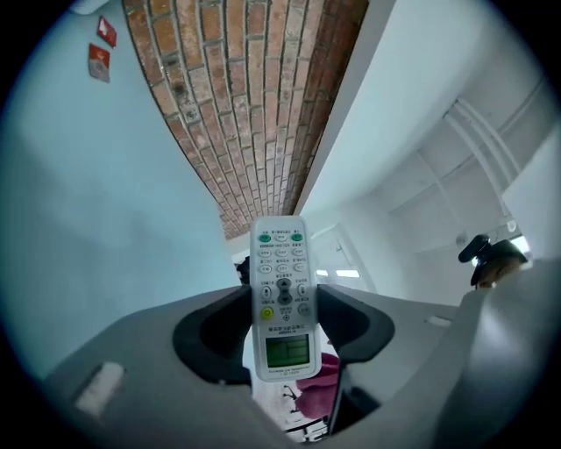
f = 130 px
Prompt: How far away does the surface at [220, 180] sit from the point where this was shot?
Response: about 26.4 in

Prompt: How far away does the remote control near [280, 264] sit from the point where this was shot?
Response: about 3.5 in

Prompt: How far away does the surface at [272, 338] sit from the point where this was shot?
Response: about 2.8 in

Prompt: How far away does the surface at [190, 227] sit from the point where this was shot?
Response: about 13.7 in

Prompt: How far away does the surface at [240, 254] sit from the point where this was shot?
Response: about 64.7 in

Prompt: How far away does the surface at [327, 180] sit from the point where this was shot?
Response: about 37.1 in

